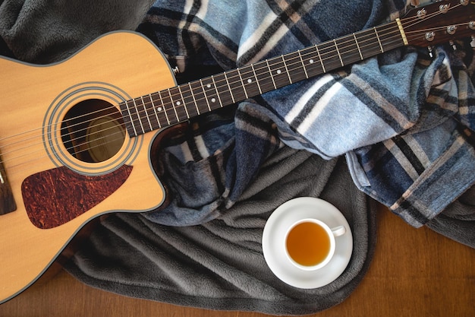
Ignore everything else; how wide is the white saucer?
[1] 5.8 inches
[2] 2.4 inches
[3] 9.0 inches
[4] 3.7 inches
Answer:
1
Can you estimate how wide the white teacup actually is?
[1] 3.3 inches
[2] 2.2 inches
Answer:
1
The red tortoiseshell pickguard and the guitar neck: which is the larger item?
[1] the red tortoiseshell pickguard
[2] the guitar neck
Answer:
2
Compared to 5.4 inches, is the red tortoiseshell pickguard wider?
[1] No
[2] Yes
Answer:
1
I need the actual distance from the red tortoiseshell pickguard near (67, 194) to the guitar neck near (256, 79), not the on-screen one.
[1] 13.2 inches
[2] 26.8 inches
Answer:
1
